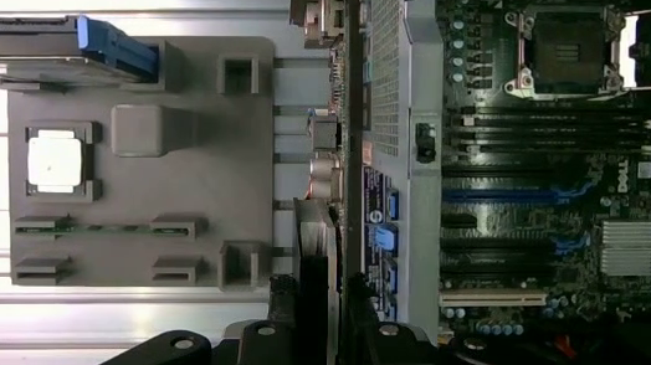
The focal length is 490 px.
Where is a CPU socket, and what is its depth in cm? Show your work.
Location: (567, 56)
Endpoints: (517, 53), (619, 53)
Size in the image = 619 - 517 = 102 px
Real size ≈ 8.3 cm
Distance from the camera = focal length · real size / size in the image = 490 · 8.3 / 102 = 39.9 cm
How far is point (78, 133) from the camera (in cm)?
39.3
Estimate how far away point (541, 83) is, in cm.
39.2
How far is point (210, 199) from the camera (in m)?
0.41
